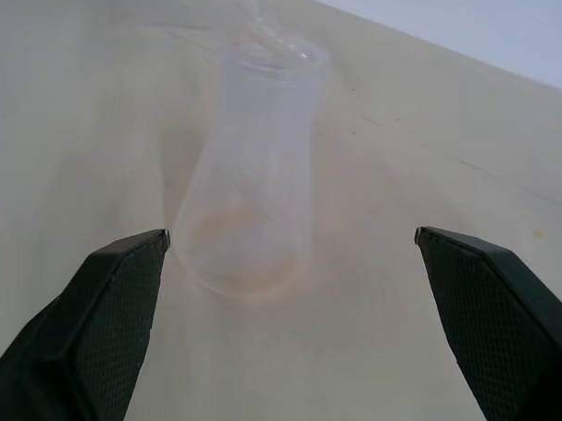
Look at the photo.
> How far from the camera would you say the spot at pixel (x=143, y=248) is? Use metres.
0.081 m
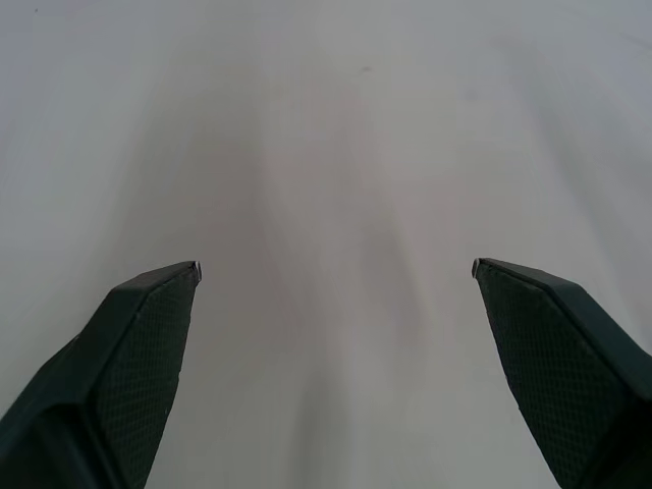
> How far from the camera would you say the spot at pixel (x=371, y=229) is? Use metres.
0.170 m
